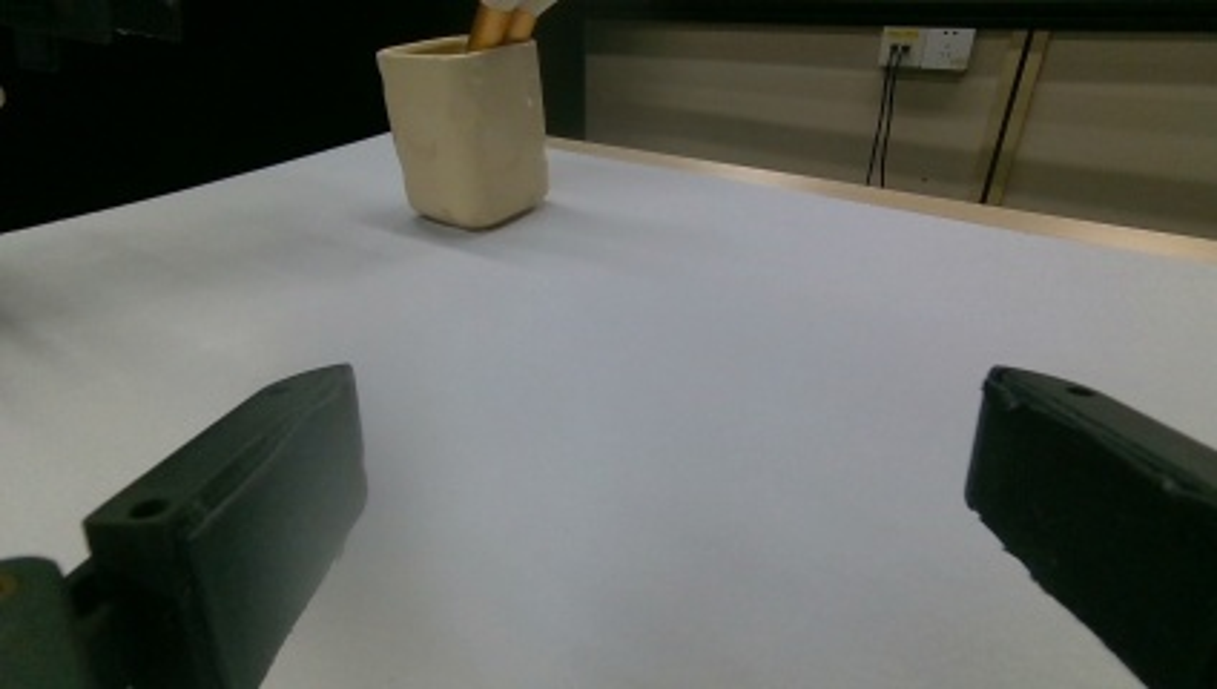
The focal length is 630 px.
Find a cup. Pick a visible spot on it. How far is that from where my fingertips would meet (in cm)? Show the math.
Where the fingertips would meet: pixel (656, 380), depth ≈ 11.2 cm
Cup: pixel (463, 96), depth ≈ 36.3 cm
Ahead = object depth − fingertip depth = 36.3 − 11.2 = 25.1 cm
Right of the fingertips ≈ -9.3 cm
Down from the fingertips ≈ -15.1 cm
Distance = √(ahead² + right² + down²) = √(25.1² + (-9.3)² + (-15.1)²) = 30.7 cm
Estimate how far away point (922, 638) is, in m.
0.16
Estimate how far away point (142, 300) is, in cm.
35.1
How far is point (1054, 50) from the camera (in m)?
1.17
